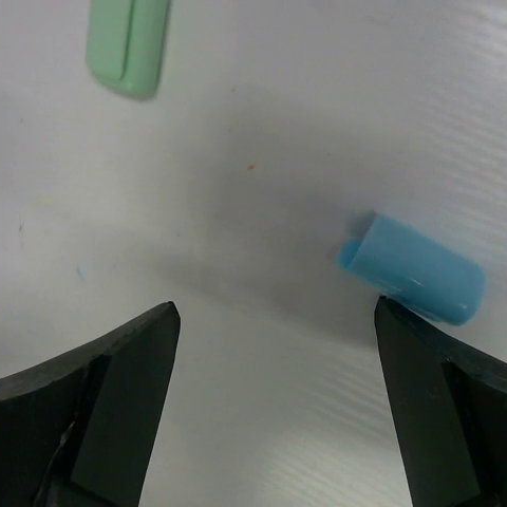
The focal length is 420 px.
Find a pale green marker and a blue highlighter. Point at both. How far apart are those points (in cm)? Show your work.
Pale green marker: at (126, 29), depth ≈ 13.1 cm
Blue highlighter: at (417, 271), depth ≈ 12.9 cm
Gap in the image plane ≈ 11.9 cm
Depth gap = 13.1 − 12.9 = 0.2 cm
Total distance = √(gap in the image plane² + depth gap²) = √(11.9² + 0.2²) = 11.9 cm
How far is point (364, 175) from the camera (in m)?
0.14
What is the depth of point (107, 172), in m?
0.17
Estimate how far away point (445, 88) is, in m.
0.12
